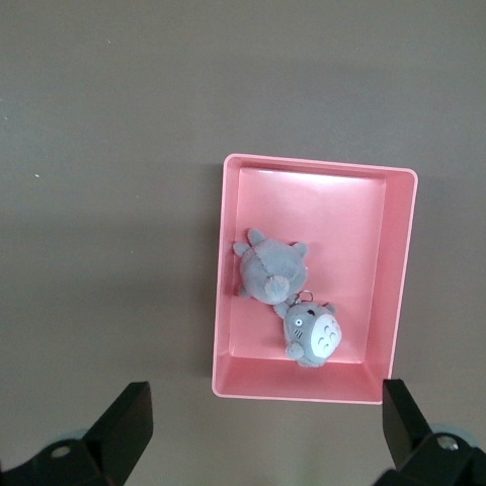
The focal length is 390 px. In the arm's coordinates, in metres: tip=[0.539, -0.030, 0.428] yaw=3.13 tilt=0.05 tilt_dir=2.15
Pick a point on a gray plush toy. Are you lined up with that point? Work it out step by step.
Gray plush toy: pixel (273, 267)
Going straight down, the gripper lands at: (274, 244)
Gap right in the picture ≈ -0.001 m
Gap up in the picture ≈ -0.028 m
Picture right, in the arm's axes = (cos(yaw), sin(yaw)) = (cos(3.13), sin(3.13)) = (-1.000, 0.012)
Picture up, in the arm's axes = (-sin(yaw), cos(yaw)) = (-0.012, -1.000)
Move = gap right * picture right + gap up * picture up = -0.001 * (-1.000, 0.012) + (-0.028) * (-0.012, -1.000) = (0.001, 0.028) m
Target = tip + move = (0.539, -0.030) + (0.001, 0.028) = (0.540, -0.002) m
Length of the move = sqrt(0.001^2 + 0.028^2) = 0.028 m
Lined up (within 0.02 m)? 0.028 >= 0.02, so no
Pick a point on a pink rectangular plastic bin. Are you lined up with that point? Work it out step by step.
Pink rectangular plastic bin: pixel (349, 212)
Going straight down, the gripper lands at: (274, 244)
Gap right in the picture ≈ 0.113 m
Gap up in the picture ≈ 0.040 m
Picture right, in the arm's axes = (cos(yaw), sin(yaw)) = (cos(3.13), sin(3.13)) = (-1.000, 0.012)
Picture up, in the arm's axes = (-sin(yaw), cos(yaw)) = (-0.012, -1.000)
Move = gap right * picture right + gap up * picture up = 0.113 * (-1.000, 0.012) + 0.040 * (-0.012, -1.000) = (-0.113, -0.039) m
Target = tip + move = (0.539, -0.030) + (-0.113, -0.039) = (0.426, -0.069) m
Length of the move = sqrt((-0.113)^2 + (-0.039)^2) = 0.120 m
Lined up (within 0.02 m)? 0.120 >= 0.02, so no
